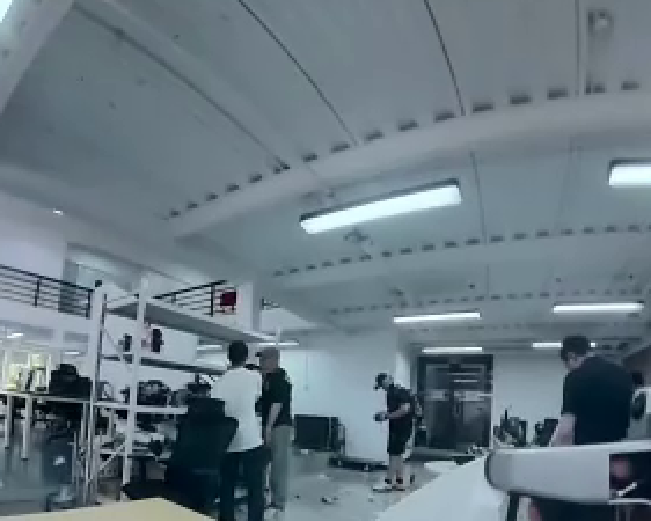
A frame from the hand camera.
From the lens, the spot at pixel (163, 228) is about 3.079 m away.
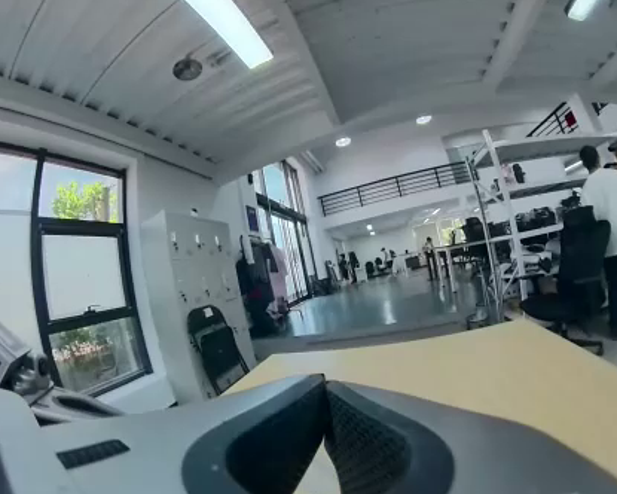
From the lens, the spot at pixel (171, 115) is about 1.876 m away.
